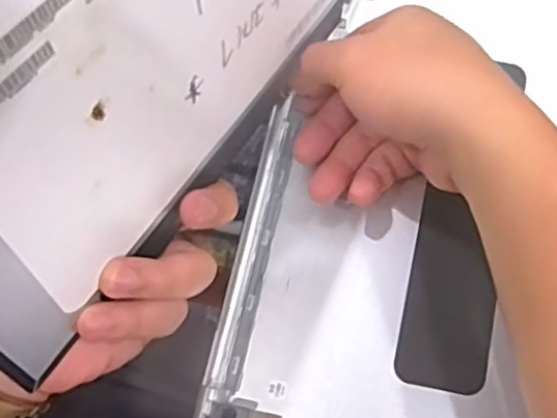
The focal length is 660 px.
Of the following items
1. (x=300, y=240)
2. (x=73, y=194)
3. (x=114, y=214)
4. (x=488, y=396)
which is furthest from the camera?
(x=300, y=240)

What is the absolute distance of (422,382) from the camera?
0.34 metres

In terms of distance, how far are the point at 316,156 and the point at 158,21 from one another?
0.14m

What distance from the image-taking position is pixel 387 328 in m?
0.35

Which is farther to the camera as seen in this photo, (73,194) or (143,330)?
(143,330)

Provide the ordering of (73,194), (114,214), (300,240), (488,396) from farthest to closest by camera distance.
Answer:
1. (300,240)
2. (488,396)
3. (114,214)
4. (73,194)

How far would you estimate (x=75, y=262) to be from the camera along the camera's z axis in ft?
0.90

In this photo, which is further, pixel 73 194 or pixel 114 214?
pixel 114 214

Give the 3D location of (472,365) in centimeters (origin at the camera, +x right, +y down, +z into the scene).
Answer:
(10.3, 8.3, 34.3)

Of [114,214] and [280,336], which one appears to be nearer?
[114,214]

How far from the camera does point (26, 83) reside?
20.5 centimetres

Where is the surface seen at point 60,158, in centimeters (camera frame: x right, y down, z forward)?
(-7.2, -1.7, 23.5)

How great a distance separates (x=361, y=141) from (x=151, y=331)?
0.488 feet

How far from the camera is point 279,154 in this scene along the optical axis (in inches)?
15.16

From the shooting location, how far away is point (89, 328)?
11.43 inches

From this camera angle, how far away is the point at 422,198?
37.3 cm

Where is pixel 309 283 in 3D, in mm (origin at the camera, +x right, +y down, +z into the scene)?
(18, 41, 366)

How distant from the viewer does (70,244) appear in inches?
10.41

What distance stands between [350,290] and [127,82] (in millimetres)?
175

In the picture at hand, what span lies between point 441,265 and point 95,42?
0.22 m

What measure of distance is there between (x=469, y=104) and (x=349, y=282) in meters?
0.13

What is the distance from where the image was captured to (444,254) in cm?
35.8

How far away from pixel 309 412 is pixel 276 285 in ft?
0.23
